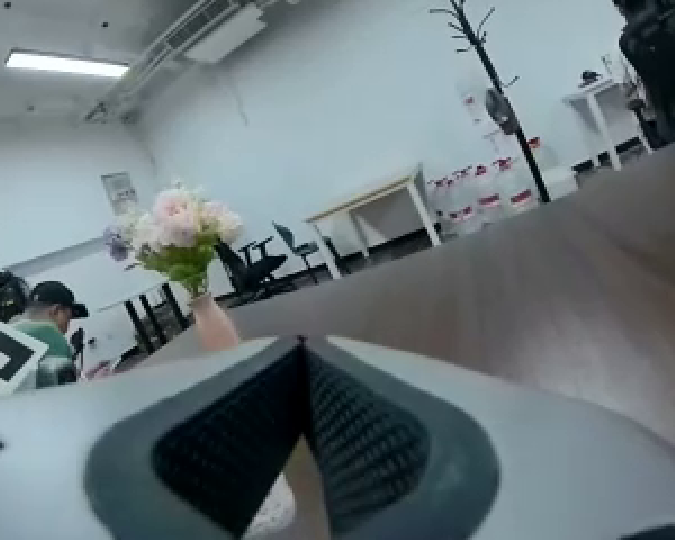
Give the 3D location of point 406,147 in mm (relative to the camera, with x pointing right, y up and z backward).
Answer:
(666, 1126, -3042)

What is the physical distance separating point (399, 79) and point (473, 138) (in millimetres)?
877

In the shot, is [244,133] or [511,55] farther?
[244,133]

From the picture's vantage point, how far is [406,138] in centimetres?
300.2

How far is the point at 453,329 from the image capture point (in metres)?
0.405

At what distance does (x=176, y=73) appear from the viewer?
3.400 m

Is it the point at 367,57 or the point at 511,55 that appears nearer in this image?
the point at 511,55

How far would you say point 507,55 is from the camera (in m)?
2.402

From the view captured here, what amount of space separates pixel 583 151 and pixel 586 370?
3.195m

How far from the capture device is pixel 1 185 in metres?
2.378

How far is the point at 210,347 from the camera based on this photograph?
20.59 inches

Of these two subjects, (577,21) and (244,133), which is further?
(244,133)

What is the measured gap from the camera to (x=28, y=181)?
2.633 metres

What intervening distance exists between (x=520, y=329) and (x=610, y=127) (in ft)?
10.560

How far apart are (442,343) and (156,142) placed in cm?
469.7

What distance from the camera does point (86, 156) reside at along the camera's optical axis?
3.269 m

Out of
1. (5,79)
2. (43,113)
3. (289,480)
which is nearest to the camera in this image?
(289,480)

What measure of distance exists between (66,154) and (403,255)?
12.556ft

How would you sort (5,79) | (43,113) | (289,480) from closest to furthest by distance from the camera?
(289,480)
(5,79)
(43,113)

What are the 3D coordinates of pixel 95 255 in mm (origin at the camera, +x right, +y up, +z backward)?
(-2637, 26, -3294)

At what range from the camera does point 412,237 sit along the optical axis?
3387 millimetres

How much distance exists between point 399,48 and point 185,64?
255.3cm

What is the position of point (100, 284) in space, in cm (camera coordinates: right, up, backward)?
(-254.0, -28.6, -329.8)
